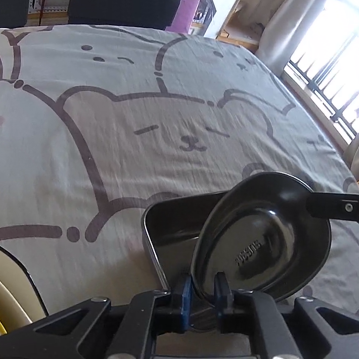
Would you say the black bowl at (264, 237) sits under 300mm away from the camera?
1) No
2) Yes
2) Yes
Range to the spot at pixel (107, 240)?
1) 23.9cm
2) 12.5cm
1) 23.9cm
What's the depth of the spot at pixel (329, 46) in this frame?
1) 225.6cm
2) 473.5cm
1) 225.6cm
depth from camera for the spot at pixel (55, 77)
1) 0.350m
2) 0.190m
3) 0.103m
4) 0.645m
1) 0.350m
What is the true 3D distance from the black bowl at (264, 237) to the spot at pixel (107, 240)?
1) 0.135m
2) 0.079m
1) 0.135m
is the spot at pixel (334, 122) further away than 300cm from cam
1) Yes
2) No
2) No
